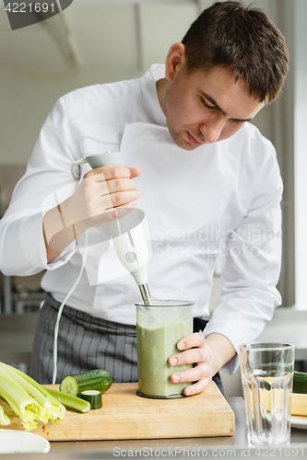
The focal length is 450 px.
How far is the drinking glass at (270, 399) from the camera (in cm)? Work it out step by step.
Endpoints: (267, 342), (267, 444)
True size ≈ 12.2 cm
Size in the image = 444 − 342 = 102 px
Depth = focal length × true size / size in the image = 450 × 12.2 / 102 = 53.8 cm
